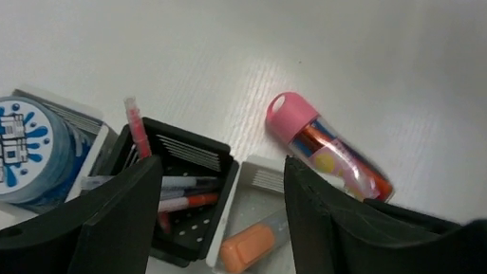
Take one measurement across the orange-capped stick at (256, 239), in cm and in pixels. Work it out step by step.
Actual size ≈ 2.4 cm
Endpoints: (247, 226), (267, 254)
Size in the image = √((267 - 247)² + (254 - 226)²) = 34 px
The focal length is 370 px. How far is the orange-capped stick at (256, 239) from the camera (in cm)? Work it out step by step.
Distance = focal length × actual size / size in the image = 370 × 2.4 / 34 = 26.1 cm
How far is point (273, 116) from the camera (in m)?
0.34
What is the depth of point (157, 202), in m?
0.14
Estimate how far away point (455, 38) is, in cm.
40.8
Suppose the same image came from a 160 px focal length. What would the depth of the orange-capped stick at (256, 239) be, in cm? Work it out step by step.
Distance = focal length × actual size / size in the image = 160 × 2.4 / 34 = 11.3 cm
